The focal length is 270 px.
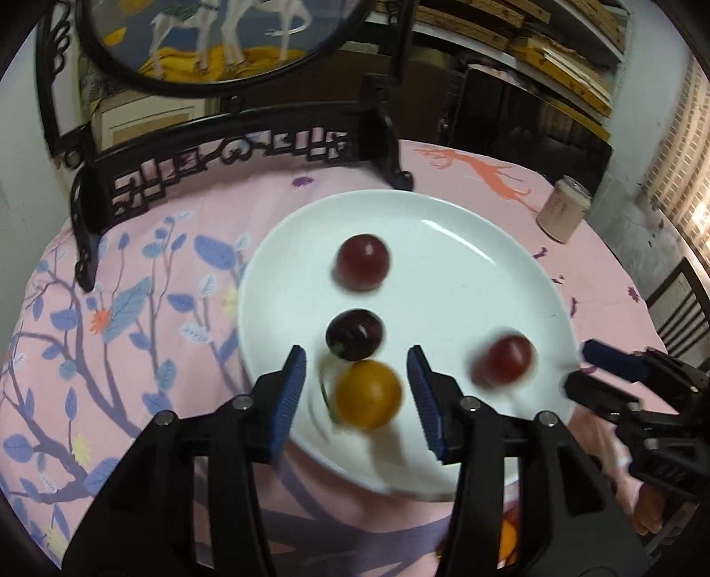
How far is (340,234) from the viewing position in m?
0.229

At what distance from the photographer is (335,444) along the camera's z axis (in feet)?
0.373

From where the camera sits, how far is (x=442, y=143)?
3.119ft

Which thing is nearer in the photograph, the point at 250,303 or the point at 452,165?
the point at 250,303

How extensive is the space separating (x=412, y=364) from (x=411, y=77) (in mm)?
1033

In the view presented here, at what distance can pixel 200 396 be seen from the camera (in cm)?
13.6

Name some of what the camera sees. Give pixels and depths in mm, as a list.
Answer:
- red grape (363, 262): 184 mm
- yellow-orange fruit (368, 394): 121 mm
- white plate (466, 249): 249 mm
- dark cherry (354, 334): 136 mm
- dark carved wooden stand (231, 160): 253 mm
- pale drink can (563, 209): 293 mm

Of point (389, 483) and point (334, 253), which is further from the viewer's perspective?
point (334, 253)

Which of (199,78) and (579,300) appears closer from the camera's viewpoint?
(199,78)

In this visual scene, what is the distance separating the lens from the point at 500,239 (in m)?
0.241

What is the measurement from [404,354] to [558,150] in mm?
1933

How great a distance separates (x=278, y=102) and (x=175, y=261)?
0.882 metres

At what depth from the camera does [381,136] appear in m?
0.302

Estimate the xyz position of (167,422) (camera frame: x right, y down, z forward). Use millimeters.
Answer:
(-57, 43, 61)

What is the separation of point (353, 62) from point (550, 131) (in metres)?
1.503

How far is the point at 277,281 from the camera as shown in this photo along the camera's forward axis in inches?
7.09

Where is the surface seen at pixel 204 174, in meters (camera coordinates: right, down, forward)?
(-0.187, -0.133, 0.284)

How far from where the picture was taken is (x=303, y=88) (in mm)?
779
